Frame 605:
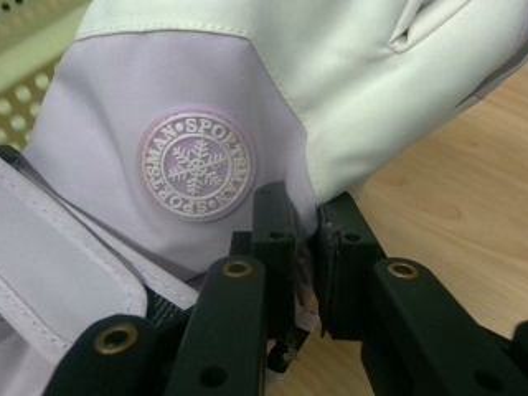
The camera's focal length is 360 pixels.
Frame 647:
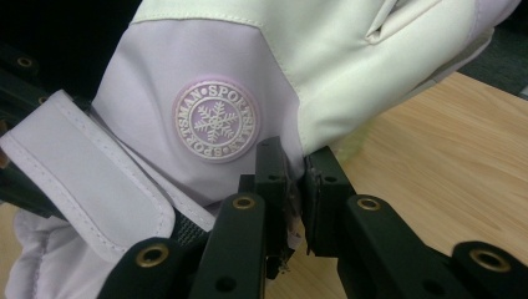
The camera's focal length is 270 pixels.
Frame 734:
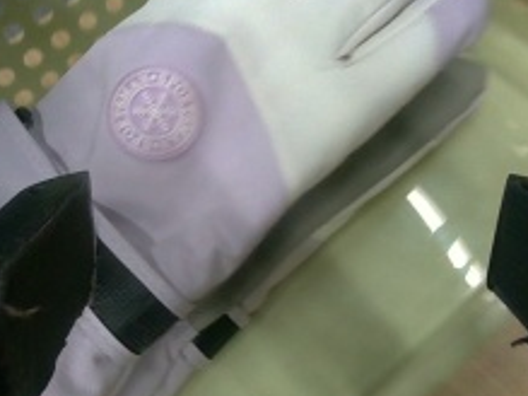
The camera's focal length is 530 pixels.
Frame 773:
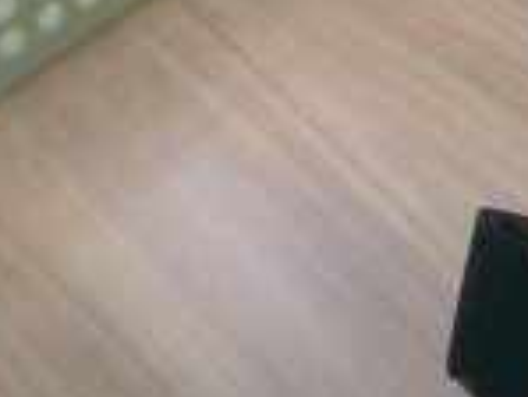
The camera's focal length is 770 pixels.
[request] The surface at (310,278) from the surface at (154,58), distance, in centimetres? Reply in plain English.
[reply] It's about 9.0 centimetres.
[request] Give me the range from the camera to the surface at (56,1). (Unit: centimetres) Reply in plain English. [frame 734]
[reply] Roughly 21.8 centimetres.
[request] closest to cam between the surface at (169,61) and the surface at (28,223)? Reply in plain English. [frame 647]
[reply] the surface at (169,61)
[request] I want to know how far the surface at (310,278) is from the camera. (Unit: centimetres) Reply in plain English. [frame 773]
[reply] That's 21.6 centimetres.
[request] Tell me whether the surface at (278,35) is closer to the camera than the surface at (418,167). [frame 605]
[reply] Yes.
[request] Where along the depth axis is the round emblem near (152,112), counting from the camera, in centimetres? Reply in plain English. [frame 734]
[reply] About 16.2 centimetres from the camera.
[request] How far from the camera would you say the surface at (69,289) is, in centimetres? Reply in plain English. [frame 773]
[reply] That's 20.6 centimetres.
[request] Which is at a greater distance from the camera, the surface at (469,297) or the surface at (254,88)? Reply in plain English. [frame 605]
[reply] The surface at (469,297) is more distant.
